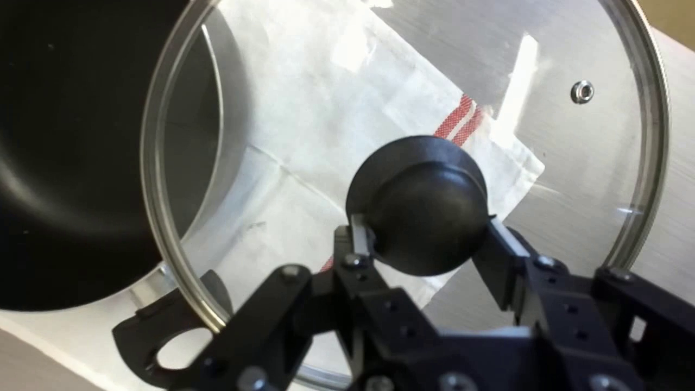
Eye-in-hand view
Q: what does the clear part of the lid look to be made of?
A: Transparent glass
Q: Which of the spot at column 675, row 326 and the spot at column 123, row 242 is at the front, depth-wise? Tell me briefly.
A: The spot at column 675, row 326, it seems.
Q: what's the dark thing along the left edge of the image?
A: A cooking pot
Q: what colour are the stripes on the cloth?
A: The stripes on the cloth are red.
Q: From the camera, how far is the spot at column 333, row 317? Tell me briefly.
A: Its depth is about 11.9 cm.
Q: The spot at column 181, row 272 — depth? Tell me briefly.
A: About 19.6 cm from the camera.
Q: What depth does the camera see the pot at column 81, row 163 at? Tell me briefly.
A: Approximately 32.4 cm.
